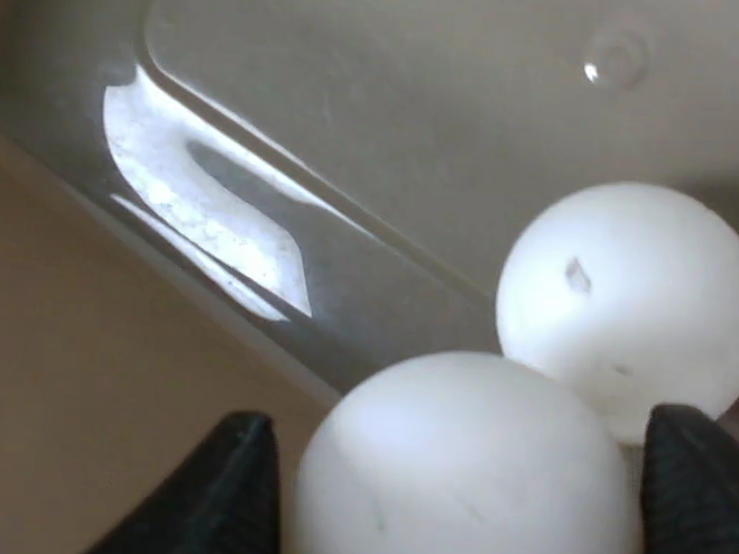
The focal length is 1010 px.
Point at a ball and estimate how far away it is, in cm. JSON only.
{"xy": [462, 479], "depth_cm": 9.9}
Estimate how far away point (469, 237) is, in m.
0.180
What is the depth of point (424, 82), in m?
0.181
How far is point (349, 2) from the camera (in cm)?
18.5
